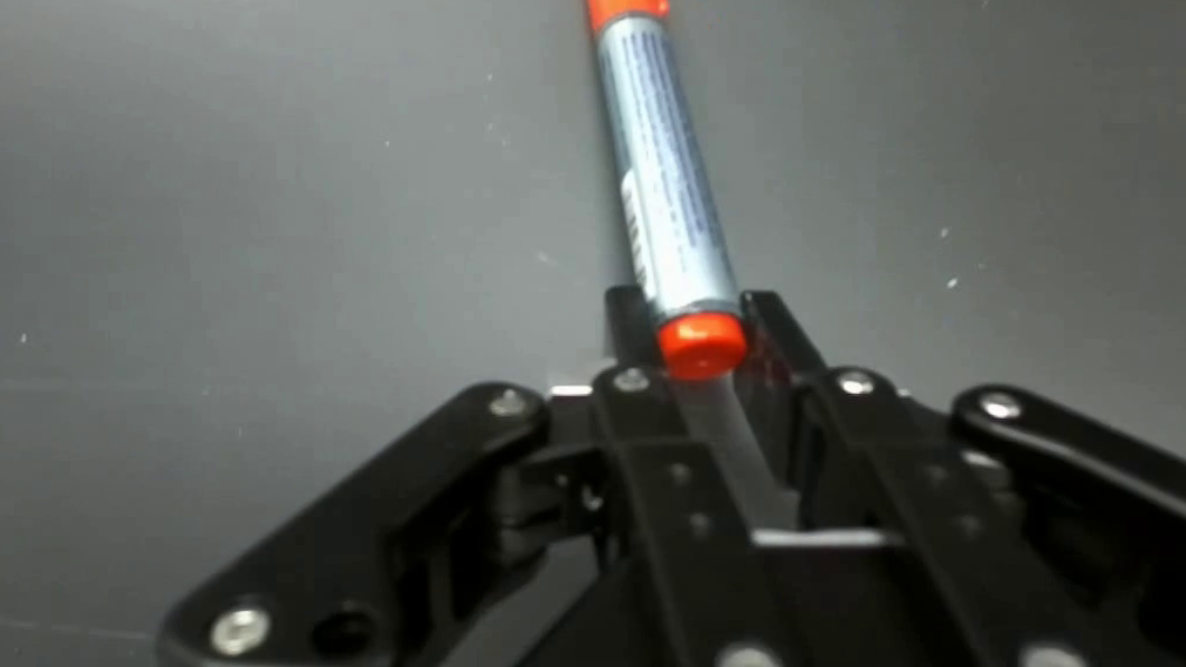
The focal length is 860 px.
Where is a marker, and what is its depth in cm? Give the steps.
Location: (667, 149)
Edges: (615, 165), (698, 145)
Apparent size = sqrt((698 - 615)**2 + (165 - 145)**2) = 85 px
Real size ~ 1.9 cm
Depth = focal length * real size / apparent size = 860 * 1.9 / 85 = 19.2 cm
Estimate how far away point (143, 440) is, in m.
0.218
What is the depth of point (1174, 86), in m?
0.224
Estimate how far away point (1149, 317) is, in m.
0.210
